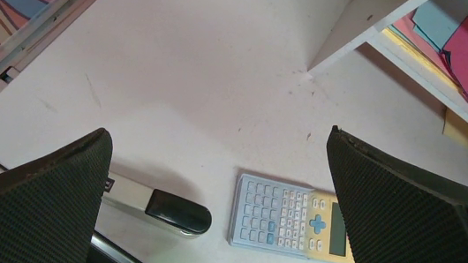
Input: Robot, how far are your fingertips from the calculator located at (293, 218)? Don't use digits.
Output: Thirty centimetres.
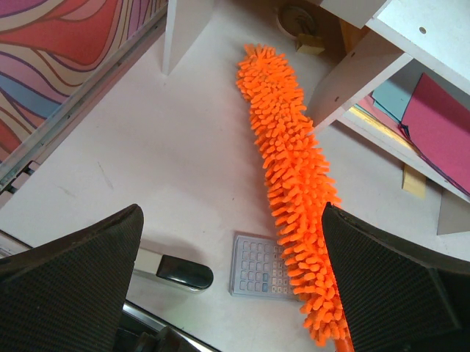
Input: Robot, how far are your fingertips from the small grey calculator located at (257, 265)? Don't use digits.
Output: Twenty-seven centimetres.
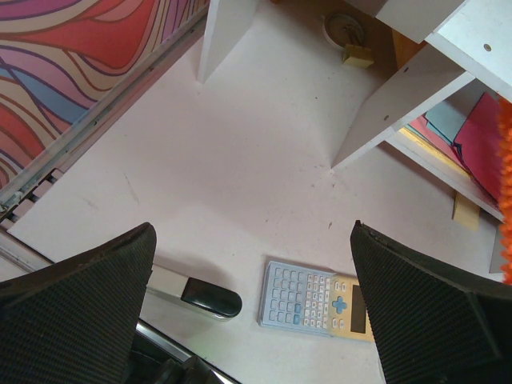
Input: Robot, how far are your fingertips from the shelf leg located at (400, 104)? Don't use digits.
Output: Thirty-one centimetres.
